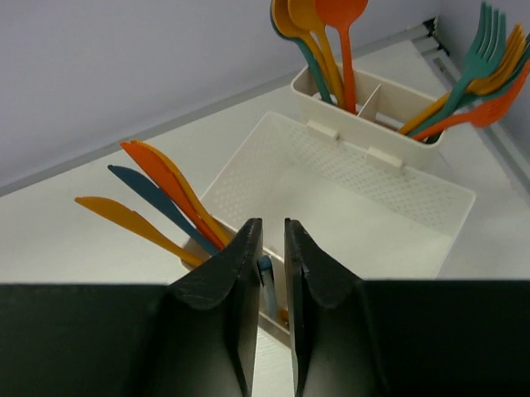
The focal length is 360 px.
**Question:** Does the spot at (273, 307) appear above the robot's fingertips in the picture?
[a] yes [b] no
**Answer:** [b] no

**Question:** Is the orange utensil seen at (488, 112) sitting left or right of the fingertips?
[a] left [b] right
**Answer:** [b] right

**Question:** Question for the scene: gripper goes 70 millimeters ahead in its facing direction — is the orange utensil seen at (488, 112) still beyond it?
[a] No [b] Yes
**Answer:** [b] Yes

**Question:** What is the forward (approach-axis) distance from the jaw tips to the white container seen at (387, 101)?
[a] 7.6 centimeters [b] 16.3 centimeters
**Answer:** [b] 16.3 centimeters

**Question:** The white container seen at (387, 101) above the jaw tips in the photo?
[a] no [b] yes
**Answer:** [b] yes

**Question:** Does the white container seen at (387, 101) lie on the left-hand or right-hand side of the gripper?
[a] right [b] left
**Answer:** [a] right

